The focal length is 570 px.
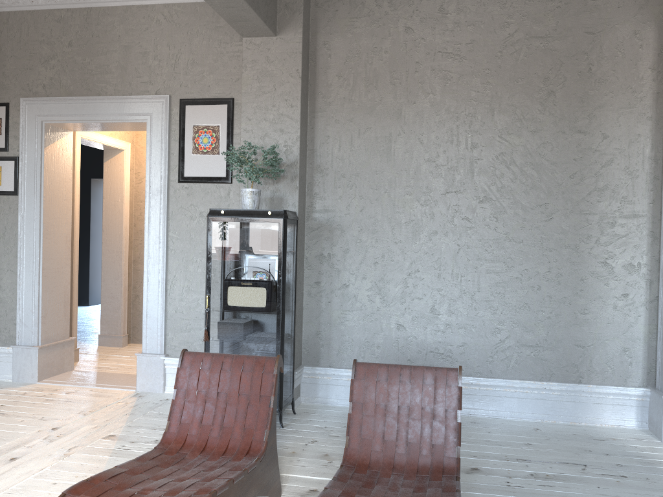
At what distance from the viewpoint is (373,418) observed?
8.43ft

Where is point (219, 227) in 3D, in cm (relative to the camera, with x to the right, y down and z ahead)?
(-93, -14, 391)

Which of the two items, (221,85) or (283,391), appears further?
(221,85)

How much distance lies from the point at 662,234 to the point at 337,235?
2.29 metres

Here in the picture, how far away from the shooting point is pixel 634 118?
4.04 meters

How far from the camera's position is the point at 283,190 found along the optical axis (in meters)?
4.27

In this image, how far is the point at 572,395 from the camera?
410 cm

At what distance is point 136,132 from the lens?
6639 millimetres

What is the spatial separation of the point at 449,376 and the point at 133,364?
4038 mm

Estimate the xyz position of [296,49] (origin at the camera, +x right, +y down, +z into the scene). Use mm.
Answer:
(-439, -1473, 4242)

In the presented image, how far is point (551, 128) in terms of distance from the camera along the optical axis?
13.6 ft

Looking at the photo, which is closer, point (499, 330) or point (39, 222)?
point (499, 330)

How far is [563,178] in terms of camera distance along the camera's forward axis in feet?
13.5

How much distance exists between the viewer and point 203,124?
4.58 metres

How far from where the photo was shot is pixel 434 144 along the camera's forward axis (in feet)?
14.0

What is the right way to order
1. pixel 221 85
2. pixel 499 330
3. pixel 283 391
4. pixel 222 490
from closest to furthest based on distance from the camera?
pixel 222 490, pixel 283 391, pixel 499 330, pixel 221 85

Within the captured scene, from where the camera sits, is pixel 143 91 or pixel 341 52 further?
pixel 143 91

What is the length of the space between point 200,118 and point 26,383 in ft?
8.74

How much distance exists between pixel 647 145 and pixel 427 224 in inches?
64.1

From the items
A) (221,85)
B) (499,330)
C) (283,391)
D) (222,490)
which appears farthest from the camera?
(221,85)

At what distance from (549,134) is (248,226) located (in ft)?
7.35

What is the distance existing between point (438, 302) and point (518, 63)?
1.84 m

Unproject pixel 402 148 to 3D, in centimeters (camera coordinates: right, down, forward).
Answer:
(35, -75, 432)
